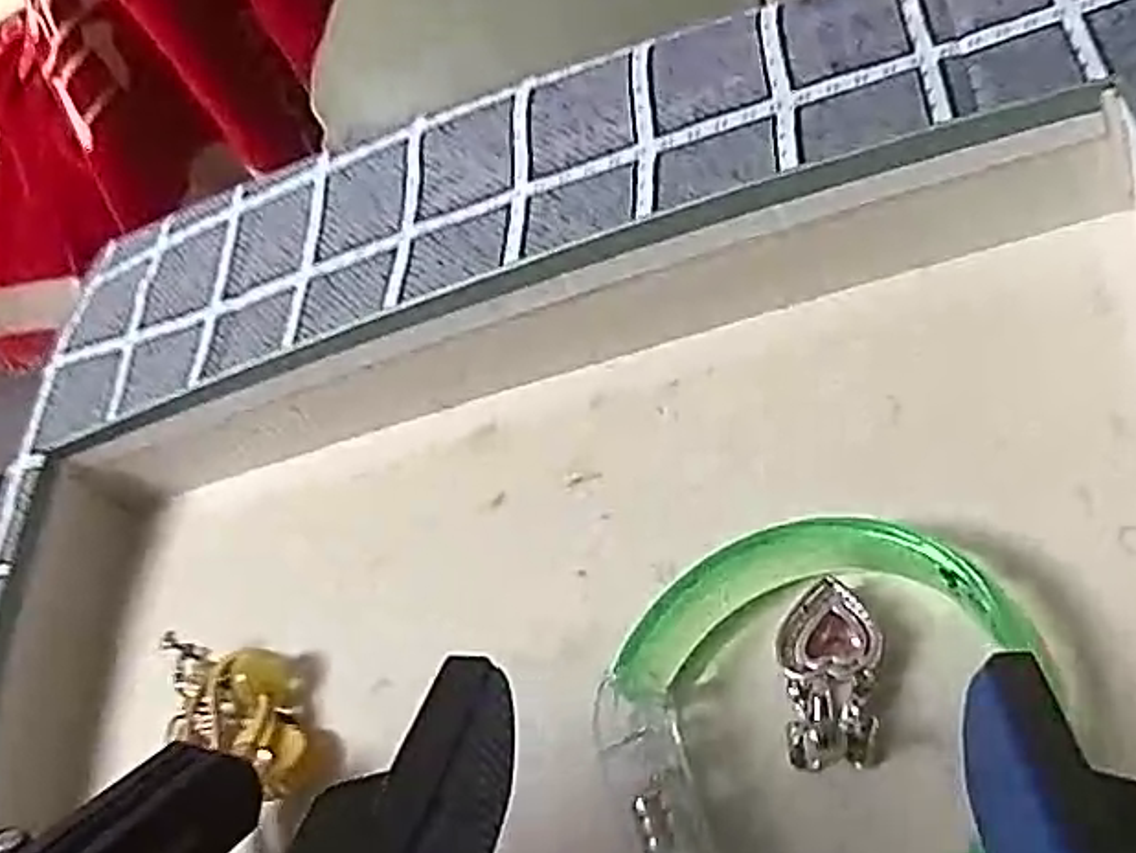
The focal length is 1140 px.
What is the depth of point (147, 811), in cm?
18.0
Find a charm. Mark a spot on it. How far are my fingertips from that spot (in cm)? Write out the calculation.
Where the fingertips would meet: at (742, 715), depth ≈ 12.9 cm
Charm: at (829, 644), depth ≈ 19.0 cm
Ahead = object depth − fingertip depth = 19.0 − 12.9 = 6.1 cm
Right of the fingertips ≈ 1.5 cm
Down from the fingertips ≈ 0.4 cm
Total distance = √(ahead² + right² + down²) = √(6.1² + 1.5² + 0.4²) = 6.3 cm
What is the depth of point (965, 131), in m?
0.209
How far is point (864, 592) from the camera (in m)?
0.199
